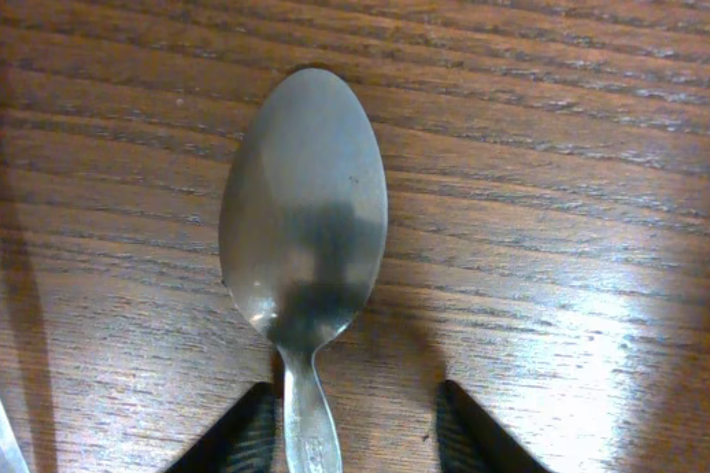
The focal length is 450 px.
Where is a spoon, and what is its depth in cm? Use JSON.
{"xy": [304, 211], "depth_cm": 7.7}
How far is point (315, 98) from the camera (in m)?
0.072
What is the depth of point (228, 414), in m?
0.076
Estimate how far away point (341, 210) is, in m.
0.077
